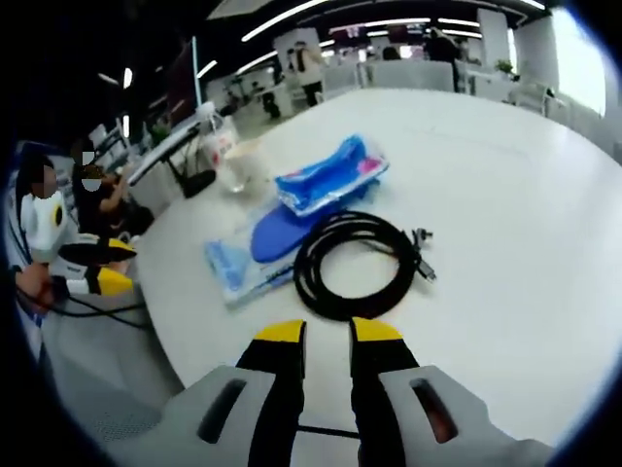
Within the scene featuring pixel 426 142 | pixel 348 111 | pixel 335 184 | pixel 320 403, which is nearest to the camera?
pixel 320 403

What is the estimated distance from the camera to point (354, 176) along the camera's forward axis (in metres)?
0.246

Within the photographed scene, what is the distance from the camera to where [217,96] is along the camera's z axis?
147.43 inches

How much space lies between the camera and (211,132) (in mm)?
281

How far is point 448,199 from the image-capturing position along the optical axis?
217 mm

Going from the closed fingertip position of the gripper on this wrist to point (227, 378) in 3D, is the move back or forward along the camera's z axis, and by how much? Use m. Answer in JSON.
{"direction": "back", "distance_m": 0.079}

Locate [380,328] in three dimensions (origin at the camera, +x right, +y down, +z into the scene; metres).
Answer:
(0.030, 0.050, 0.091)

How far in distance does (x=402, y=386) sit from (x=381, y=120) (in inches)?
21.64

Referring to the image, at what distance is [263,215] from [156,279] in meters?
0.218

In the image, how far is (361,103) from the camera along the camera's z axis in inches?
25.31

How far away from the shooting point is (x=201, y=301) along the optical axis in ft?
0.665

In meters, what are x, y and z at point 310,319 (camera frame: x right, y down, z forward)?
(-0.009, 0.078, 0.163)

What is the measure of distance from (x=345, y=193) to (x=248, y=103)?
5.038 meters

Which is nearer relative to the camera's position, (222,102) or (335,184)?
(335,184)

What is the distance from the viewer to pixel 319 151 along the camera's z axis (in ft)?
1.297

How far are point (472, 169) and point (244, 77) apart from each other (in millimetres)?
5234

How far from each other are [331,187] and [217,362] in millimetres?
229

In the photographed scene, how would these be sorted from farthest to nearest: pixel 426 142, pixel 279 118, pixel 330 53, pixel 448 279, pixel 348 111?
pixel 279 118, pixel 330 53, pixel 348 111, pixel 426 142, pixel 448 279

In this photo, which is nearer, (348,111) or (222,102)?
(348,111)

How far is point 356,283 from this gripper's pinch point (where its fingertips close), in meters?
0.053

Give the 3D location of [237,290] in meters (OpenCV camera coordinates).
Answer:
(-0.081, 0.061, 0.184)

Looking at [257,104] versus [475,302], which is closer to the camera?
[475,302]

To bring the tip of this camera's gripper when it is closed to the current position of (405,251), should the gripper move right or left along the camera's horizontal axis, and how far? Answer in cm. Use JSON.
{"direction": "right", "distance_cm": 6.2}

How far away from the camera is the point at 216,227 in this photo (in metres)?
0.301

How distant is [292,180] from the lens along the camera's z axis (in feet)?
0.793

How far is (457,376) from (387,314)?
0.263ft

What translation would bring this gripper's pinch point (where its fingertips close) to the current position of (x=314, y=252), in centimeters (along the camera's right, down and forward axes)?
(-1.7, -3.3, 6.5)
